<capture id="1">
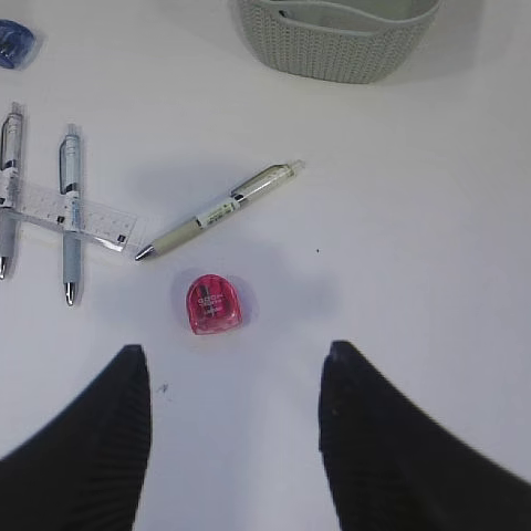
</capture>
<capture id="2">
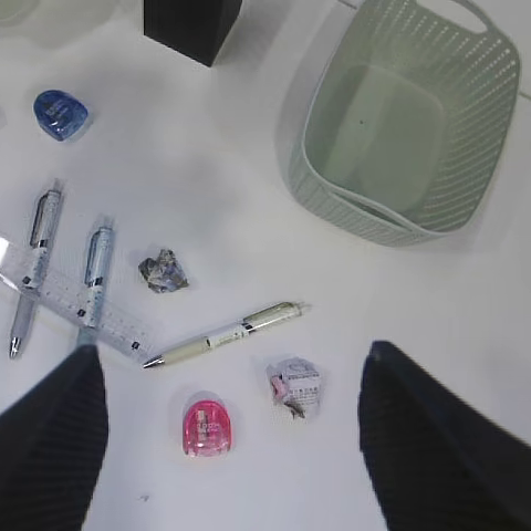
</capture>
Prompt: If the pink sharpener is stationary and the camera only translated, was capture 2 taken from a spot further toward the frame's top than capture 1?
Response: yes

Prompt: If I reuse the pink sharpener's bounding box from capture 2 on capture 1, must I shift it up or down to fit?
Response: up

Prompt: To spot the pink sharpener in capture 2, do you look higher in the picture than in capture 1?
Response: no

